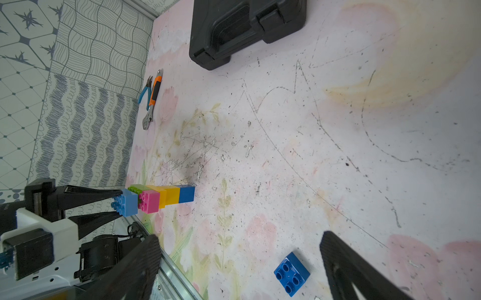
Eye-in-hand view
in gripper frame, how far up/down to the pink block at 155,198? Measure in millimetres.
125 millimetres down
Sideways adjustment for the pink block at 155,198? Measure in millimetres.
150 millimetres to the left
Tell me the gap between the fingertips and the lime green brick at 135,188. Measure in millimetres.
302 millimetres
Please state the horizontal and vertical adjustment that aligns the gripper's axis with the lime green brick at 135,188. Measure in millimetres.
200 millimetres to the left / 122 millimetres down
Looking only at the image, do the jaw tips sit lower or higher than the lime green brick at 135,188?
lower
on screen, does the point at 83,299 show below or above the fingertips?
below
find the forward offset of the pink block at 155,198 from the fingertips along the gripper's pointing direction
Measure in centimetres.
16.7 centimetres
